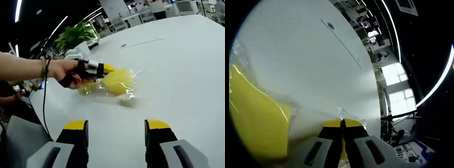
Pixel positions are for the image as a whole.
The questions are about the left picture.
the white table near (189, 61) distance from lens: 215 mm
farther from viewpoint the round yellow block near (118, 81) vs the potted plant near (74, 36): the potted plant
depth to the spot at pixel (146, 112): 190 mm
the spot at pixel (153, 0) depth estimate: 1618 mm
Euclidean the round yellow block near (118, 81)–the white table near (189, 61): 222 mm
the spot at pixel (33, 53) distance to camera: 4461 mm
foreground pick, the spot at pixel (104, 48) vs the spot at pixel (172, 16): the spot at pixel (104, 48)
